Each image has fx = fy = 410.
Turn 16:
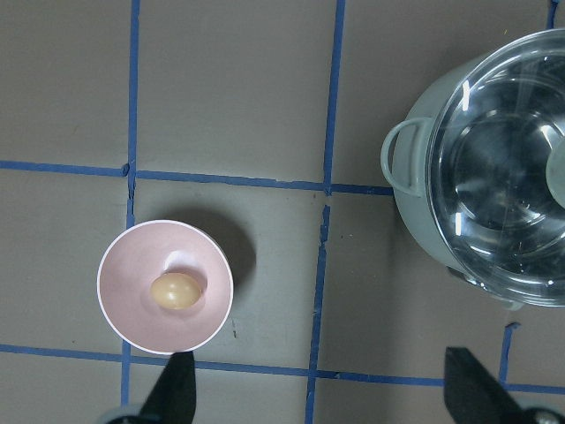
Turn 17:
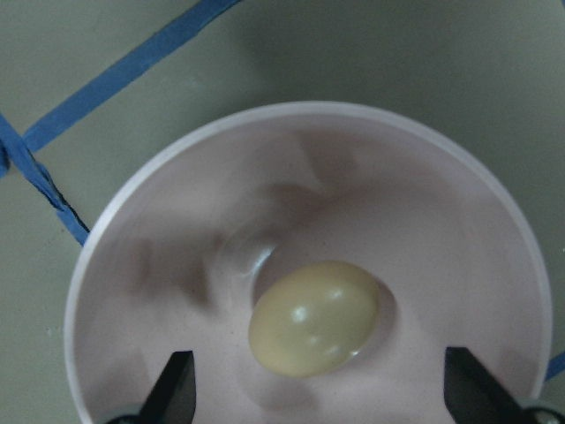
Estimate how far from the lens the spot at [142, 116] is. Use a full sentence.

Measured from the camera, the spot at [142, 116] is 0.18 metres away.

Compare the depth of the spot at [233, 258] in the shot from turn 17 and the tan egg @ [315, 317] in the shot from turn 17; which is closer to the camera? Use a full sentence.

Between the spot at [233, 258] in the shot from turn 17 and the tan egg @ [315, 317] in the shot from turn 17, the one that comes first in depth is the tan egg @ [315, 317] in the shot from turn 17.

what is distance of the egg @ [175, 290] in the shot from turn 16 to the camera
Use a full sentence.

The range from the camera to the egg @ [175, 290] in the shot from turn 16 is 0.48 metres.

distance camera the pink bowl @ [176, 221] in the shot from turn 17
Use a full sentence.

From where the picture was taken, the pink bowl @ [176, 221] in the shot from turn 17 is about 0.15 metres away.

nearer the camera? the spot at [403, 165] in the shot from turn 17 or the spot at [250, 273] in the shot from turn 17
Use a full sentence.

Between the spot at [403, 165] in the shot from turn 17 and the spot at [250, 273] in the shot from turn 17, the lens is nearest to the spot at [403, 165] in the shot from turn 17.

